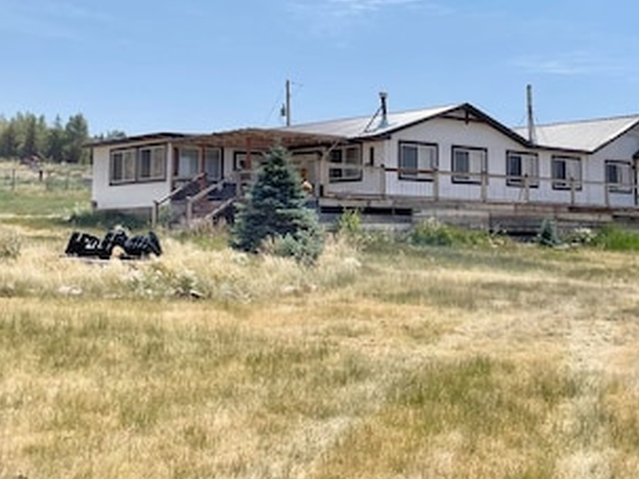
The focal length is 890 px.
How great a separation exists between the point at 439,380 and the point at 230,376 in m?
2.20

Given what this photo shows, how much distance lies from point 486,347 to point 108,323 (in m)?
5.06

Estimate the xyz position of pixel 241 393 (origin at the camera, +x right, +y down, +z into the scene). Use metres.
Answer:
(-0.73, 1.47, 8.92)

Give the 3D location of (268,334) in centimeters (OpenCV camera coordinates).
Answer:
(-66, 125, 1229)

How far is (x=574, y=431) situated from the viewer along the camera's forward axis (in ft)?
25.5

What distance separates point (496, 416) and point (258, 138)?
78.6ft

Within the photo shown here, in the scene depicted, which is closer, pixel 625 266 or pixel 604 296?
pixel 604 296

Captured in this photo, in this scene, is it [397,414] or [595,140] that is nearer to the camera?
[397,414]

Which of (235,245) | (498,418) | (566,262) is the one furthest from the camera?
(566,262)

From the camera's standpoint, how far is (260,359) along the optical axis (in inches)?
415

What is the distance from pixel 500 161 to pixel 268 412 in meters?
28.4

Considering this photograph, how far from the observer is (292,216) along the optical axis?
857 inches

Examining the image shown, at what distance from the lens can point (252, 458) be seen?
691cm

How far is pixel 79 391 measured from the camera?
29.0ft

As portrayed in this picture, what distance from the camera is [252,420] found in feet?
26.1

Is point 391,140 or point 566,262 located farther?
point 391,140

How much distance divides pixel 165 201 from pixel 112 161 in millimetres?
5797

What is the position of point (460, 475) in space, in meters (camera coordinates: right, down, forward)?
(1.04, 1.70, 6.61)

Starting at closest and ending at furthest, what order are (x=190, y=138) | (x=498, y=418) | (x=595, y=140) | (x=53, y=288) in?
(x=498, y=418) → (x=53, y=288) → (x=190, y=138) → (x=595, y=140)

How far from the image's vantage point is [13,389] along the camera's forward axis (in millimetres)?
8824

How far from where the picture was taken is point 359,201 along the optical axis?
30.7 m

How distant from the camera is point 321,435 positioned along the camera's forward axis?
7.58 metres

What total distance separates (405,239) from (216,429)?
22.3 metres
